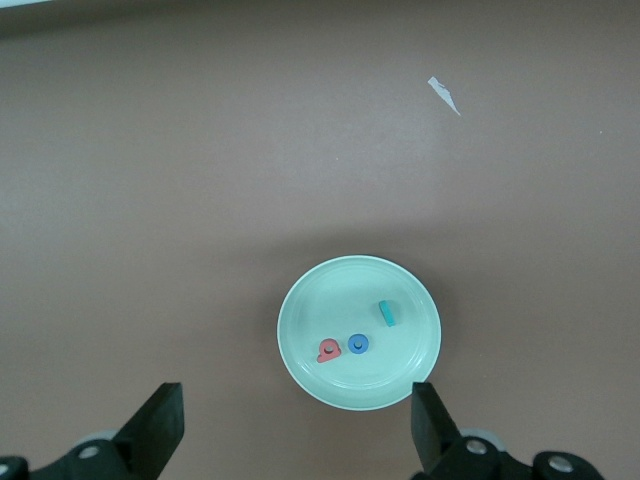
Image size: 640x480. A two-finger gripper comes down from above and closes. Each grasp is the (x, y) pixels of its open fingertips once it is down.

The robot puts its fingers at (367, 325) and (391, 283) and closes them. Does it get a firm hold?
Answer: No

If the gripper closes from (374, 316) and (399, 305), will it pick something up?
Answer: Yes

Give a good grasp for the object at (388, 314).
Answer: [[374, 317], [400, 308]]

